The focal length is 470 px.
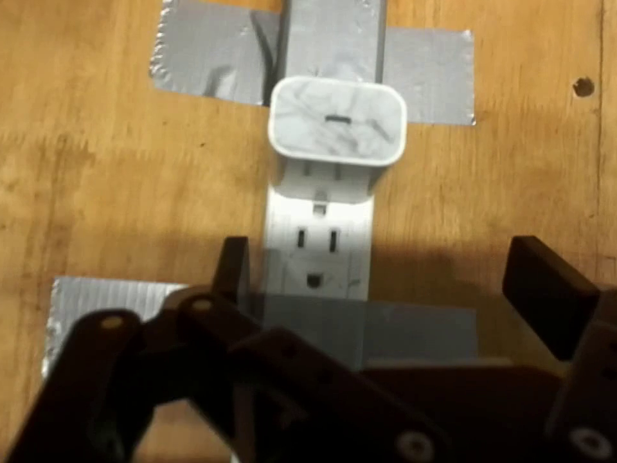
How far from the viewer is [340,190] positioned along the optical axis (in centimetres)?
18.5

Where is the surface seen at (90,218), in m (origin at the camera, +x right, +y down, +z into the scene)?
(-0.100, -0.006, 0.216)

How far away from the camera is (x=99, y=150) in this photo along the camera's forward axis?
220 mm

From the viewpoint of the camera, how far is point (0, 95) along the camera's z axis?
0.22 meters

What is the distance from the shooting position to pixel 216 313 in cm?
11.0

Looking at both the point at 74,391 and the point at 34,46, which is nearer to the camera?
the point at 74,391

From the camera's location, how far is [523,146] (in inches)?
8.92

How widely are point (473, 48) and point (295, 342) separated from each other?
0.20m

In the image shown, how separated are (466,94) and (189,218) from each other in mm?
145

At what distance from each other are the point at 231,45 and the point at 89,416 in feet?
0.63

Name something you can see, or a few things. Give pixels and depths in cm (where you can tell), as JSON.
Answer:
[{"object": "charger", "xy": [337, 118]}, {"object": "adapter", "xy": [317, 257], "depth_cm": 19.2}]

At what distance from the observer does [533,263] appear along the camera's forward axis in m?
0.15

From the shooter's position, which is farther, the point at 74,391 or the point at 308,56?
the point at 308,56

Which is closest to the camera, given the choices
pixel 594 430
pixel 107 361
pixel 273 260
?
pixel 594 430

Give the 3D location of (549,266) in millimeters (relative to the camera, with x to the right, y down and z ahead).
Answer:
(70, 10, 138)

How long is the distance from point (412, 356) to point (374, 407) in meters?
0.14

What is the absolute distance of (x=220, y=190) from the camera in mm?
219

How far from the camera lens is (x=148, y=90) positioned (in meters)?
0.22
